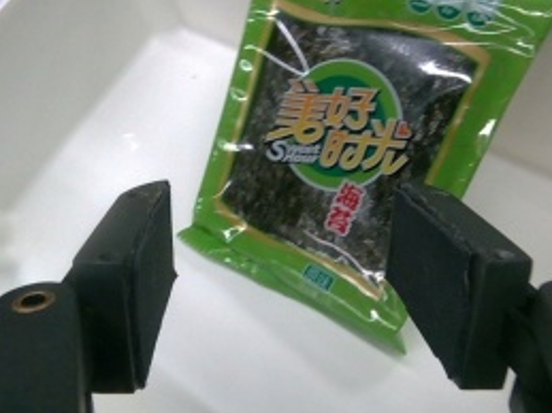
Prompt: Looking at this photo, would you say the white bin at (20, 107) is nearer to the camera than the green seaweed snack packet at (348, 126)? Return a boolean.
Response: false

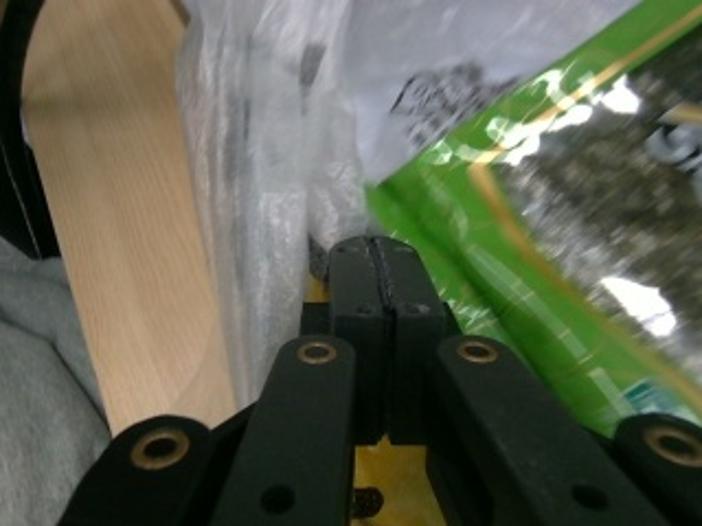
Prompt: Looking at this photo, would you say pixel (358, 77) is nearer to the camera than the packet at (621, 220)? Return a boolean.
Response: false

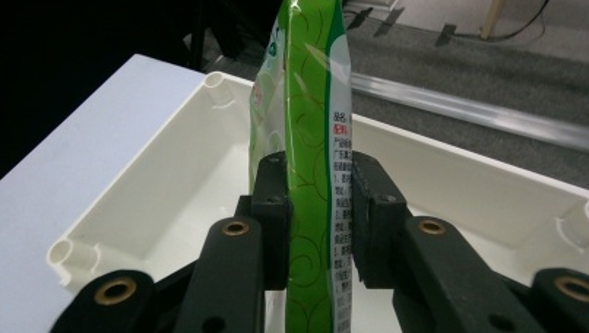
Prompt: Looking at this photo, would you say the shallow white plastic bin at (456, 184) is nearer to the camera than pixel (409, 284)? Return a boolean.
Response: false

